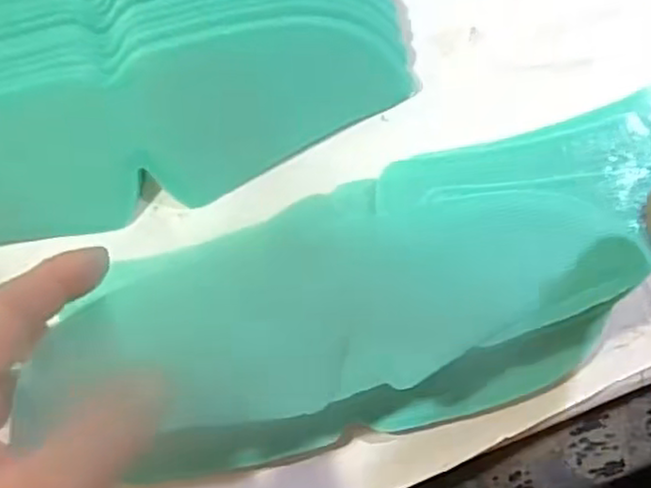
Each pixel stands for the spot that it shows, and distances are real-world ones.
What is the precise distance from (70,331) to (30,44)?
0.116 metres

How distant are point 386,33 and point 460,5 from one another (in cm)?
4.2

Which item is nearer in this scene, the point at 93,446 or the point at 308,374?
the point at 93,446

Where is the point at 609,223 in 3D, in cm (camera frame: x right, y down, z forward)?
(11.3, -0.7, 27.2)

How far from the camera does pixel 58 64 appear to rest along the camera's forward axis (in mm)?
286

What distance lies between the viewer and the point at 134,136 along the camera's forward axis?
299 millimetres

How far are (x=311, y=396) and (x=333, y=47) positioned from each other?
15.0cm

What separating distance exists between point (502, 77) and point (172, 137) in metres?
0.151

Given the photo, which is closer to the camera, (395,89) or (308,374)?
(308,374)

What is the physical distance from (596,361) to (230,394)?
15.7cm

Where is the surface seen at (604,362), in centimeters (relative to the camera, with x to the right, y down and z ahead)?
(12.2, 5.2, 29.2)

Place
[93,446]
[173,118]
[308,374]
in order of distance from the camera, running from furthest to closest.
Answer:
[173,118] > [308,374] > [93,446]

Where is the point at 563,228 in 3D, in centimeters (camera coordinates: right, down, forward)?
(9.5, -0.5, 27.4)

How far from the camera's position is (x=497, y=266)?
0.274 metres

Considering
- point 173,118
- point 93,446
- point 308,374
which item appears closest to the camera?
point 93,446

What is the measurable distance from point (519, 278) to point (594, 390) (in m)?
0.067

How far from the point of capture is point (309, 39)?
306 millimetres

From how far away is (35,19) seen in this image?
0.929 feet

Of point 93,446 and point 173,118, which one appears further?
point 173,118

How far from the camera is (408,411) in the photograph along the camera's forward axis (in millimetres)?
285

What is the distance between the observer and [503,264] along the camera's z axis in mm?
274

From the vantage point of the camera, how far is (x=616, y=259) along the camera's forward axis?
0.271 m

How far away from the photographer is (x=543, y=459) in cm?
30.2
